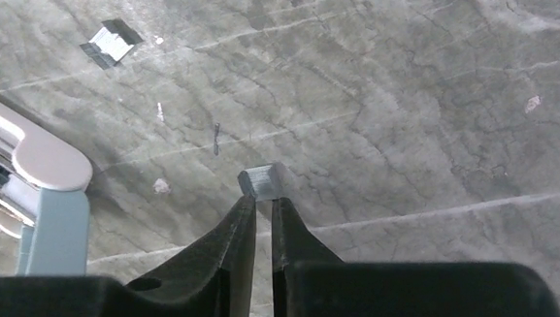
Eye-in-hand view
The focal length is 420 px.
range to the point at (x=510, y=228) (cm): 15.0
range to the point at (x=484, y=185) (cm): 14.5
range to the point at (x=259, y=60) (cm): 13.7
